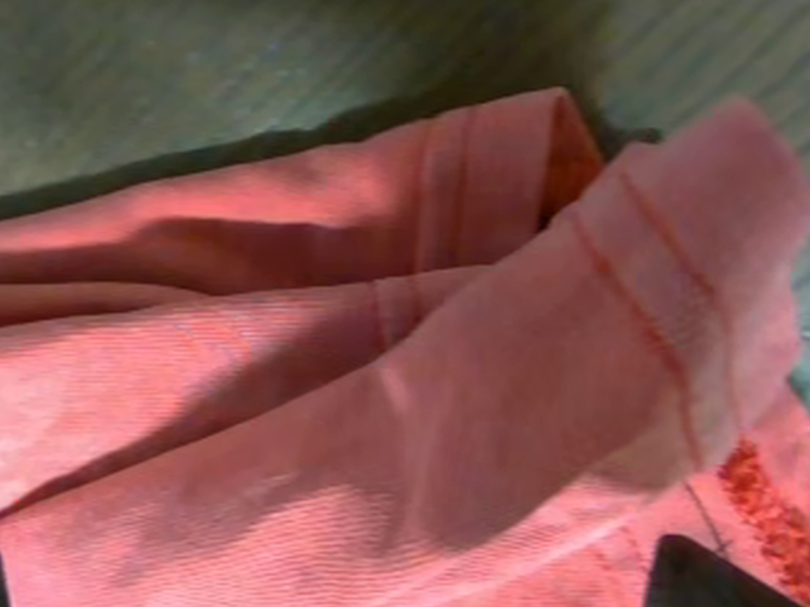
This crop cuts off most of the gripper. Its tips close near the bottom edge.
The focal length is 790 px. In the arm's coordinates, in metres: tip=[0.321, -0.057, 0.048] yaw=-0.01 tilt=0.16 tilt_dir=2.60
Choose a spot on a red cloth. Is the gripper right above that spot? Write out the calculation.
Red cloth: at (324, 413)
Spot straight below the gripper: (348, 470)
Error right in the image ≈ -0.004 m
Error up in the image ≈ 0.008 m
Image right, in the arm's axes = (cos(yaw), sin(yaw)) = (cos(-0.01), sin(-0.01)) = (1.000, -0.010)
Image up, in the arm's axes = (-sin(yaw), cos(yaw)) = (0.010, 1.000)
Move = error right · image right + error up · image up = -0.004 · (1.000, -0.010) + 0.008 · (0.010, 1.000) = (-0.004, 0.008) m
New position = tip + move = (0.321, -0.057) + (-0.004, 0.008) = (0.317, -0.049) m
Distance to move = √((-0.004)² + 0.008²) = 0.009 m
Lined up (within 0.02 m)? 0.009 < 0.02, so yes
